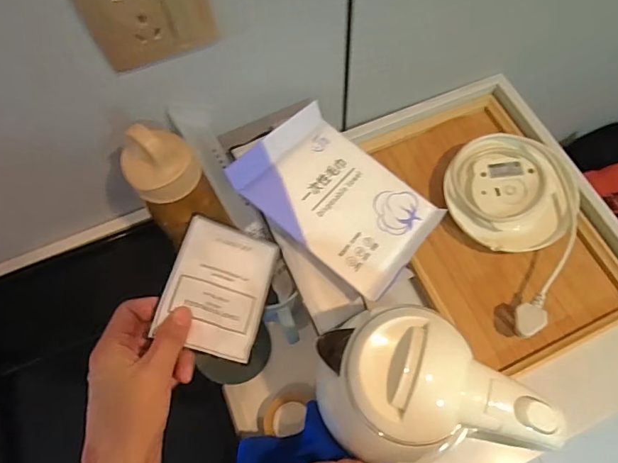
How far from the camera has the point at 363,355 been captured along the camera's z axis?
1.042ft

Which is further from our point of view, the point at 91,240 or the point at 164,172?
the point at 91,240

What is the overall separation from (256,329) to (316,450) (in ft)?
0.449

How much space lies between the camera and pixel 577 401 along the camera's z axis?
0.456m

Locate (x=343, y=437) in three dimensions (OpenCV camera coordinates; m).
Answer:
(0.029, 0.176, 0.377)

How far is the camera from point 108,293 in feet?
1.709

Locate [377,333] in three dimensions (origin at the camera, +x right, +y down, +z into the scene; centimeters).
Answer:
(5.1, 7.5, 32.3)

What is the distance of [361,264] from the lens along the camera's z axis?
0.424 metres

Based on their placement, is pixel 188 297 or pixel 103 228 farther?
pixel 103 228

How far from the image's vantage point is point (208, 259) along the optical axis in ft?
1.151

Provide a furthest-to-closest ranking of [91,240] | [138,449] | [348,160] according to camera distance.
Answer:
[91,240]
[348,160]
[138,449]

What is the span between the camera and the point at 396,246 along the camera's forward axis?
1.433 feet

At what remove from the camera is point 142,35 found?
0.344 metres

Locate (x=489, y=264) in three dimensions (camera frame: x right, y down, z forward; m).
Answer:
(0.217, 0.040, 0.518)

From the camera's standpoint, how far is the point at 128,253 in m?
0.532

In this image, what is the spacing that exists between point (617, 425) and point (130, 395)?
187.7 cm

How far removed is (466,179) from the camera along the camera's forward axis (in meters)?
0.534

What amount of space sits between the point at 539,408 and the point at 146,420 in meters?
0.256

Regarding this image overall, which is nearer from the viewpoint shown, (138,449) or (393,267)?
(138,449)

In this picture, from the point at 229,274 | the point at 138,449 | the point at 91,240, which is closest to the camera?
the point at 138,449

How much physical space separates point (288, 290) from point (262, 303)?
9.4 centimetres

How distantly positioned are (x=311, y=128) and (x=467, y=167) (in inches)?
7.98

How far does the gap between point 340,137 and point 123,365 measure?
1.022 ft
